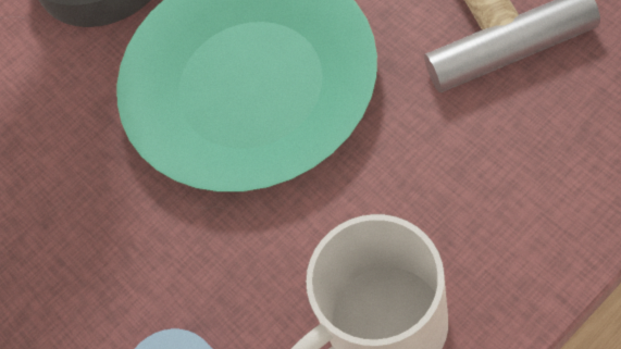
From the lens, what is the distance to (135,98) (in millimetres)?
614

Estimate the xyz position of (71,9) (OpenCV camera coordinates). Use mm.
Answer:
(-169, -117, 644)

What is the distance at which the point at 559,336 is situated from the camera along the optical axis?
0.516m

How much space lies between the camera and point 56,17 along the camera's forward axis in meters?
0.669

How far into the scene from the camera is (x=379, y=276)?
54.4 cm

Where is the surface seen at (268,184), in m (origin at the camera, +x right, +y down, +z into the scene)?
(-0.026, 0.006, 0.565)

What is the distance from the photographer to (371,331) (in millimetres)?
531

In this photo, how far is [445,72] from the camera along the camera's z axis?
575mm

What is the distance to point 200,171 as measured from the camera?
1.910 feet

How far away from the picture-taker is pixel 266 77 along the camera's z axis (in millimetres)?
618

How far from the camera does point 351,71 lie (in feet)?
1.963

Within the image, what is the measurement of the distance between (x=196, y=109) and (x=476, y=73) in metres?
0.187

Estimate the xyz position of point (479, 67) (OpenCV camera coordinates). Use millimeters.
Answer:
(107, -67, 578)
